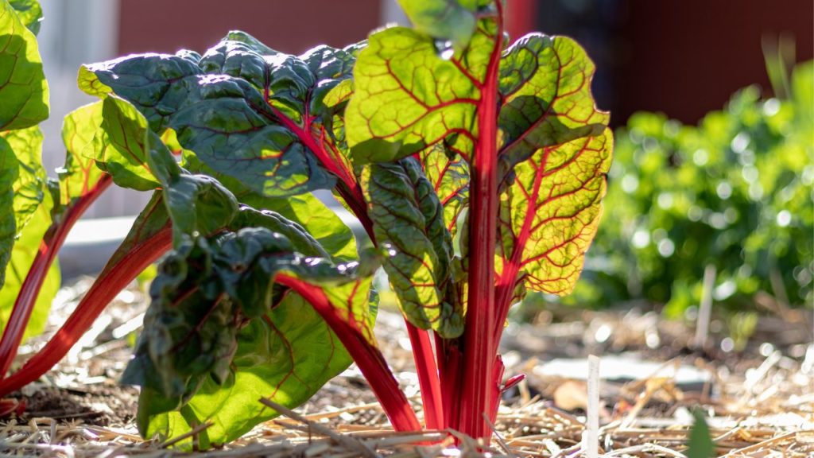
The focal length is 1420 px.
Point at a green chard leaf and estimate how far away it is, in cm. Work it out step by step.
Position in the image: (240, 110)
Opposite edges: (83, 68), (343, 144)
Apparent size = √((343 − 83)² + (144 − 68)²) = 271 px
Actual size ≈ 20.1 cm
Depth = focal length × actual size ÷ apparent size = 1420 × 20.1 ÷ 271 = 105.3 cm
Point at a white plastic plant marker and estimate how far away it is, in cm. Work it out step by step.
Position in the image: (705, 307)
Opposite edges: (699, 347), (711, 264)
Apparent size = √((711 − 699)² + (347 − 264)²) = 84 px
Actual size ≈ 11.4 cm
Depth = focal length × actual size ÷ apparent size = 1420 × 11.4 ÷ 84 = 192.7 cm
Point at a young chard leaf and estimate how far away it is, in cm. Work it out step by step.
Position in the image: (248, 339)
Opposite edges: (138, 418), (329, 261)
Apparent size = √((329 − 138)² + (418 − 261)²) = 247 px
Actual size ≈ 16.8 cm
Depth = focal length × actual size ÷ apparent size = 1420 × 16.8 ÷ 247 = 96.6 cm
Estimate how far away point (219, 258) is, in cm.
96.4
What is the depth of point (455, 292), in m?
1.07
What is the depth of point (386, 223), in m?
1.02
